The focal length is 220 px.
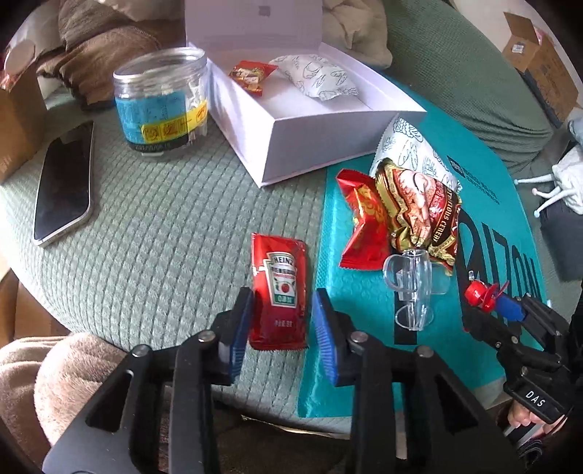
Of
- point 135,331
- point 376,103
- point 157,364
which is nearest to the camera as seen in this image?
point 157,364

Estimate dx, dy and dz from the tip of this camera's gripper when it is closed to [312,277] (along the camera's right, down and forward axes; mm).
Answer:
(18, -6, 15)

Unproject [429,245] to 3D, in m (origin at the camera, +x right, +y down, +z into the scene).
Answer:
(0.115, 0.009, 0.151)

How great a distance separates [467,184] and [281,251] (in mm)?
357

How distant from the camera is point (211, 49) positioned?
21.0 centimetres

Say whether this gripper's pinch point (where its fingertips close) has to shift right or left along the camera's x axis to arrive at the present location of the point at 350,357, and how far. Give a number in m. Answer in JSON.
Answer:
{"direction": "right", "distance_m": 0.024}

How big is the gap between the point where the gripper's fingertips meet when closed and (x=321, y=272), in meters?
0.03

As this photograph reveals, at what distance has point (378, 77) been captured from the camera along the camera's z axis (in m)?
0.24

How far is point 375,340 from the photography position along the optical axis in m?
0.07

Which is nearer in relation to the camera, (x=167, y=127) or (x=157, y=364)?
(x=157, y=364)

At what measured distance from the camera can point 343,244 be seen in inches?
6.21

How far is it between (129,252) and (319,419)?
16.7 cm

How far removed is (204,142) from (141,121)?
0.07 m

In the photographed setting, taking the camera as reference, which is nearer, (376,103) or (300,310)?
(300,310)

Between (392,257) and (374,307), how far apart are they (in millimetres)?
37

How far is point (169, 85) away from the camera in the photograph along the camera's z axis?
0.362ft

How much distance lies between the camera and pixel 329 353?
7.6 cm

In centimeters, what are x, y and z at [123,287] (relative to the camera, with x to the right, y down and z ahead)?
(-10.2, 3.4, 11.3)

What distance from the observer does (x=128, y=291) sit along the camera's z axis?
0.11 m

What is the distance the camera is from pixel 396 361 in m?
0.07

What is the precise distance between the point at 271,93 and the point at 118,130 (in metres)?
0.18

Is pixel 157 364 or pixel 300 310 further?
pixel 300 310

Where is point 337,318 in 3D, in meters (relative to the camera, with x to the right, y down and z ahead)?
(0.023, 0.037, 0.092)

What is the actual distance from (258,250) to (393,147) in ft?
0.49

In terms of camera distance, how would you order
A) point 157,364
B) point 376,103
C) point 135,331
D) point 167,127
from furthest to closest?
point 376,103
point 167,127
point 135,331
point 157,364

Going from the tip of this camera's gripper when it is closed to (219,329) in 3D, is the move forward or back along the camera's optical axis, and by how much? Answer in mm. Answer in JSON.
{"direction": "back", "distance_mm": 47}

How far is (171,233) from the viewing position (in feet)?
0.45
